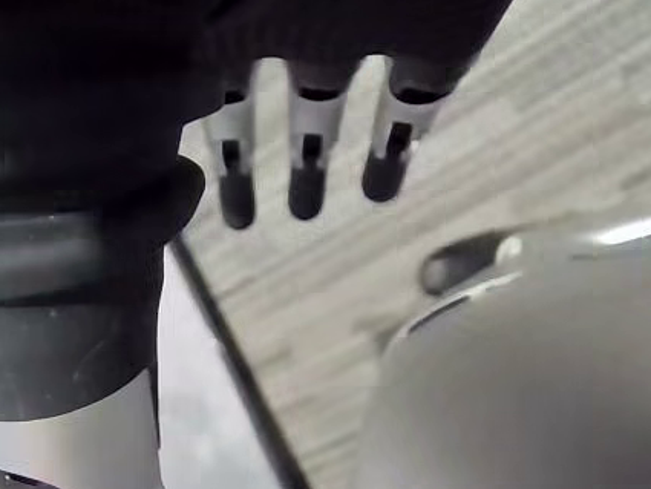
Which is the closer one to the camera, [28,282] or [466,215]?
[28,282]

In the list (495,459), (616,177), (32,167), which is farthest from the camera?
(616,177)

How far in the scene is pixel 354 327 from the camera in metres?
0.60

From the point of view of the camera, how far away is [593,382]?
0.16m

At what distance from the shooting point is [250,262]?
651mm

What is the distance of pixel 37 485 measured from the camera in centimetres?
6.2

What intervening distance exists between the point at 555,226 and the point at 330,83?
1.602 ft

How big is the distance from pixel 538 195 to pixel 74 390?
56.0 centimetres

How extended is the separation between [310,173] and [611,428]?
129 mm

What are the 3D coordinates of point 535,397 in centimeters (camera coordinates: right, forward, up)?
(7.3, 16.5, -5.4)

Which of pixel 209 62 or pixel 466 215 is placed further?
pixel 466 215

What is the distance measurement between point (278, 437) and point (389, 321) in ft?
0.74

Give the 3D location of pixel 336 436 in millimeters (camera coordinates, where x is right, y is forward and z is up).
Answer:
(14, 599, -255)

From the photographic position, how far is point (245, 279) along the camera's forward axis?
65.1cm

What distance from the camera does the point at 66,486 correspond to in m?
0.06

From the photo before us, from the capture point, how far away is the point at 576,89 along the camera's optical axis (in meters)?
0.54

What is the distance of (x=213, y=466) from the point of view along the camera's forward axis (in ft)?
1.58

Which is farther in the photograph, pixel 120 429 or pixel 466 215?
pixel 466 215

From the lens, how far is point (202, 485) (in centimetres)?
45.0

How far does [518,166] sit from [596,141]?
0.256ft

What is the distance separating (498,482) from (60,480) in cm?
13.0

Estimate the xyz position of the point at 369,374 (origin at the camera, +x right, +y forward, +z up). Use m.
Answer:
(0.057, 0.590, -0.168)

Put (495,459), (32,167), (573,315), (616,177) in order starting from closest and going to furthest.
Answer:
(32,167)
(495,459)
(573,315)
(616,177)
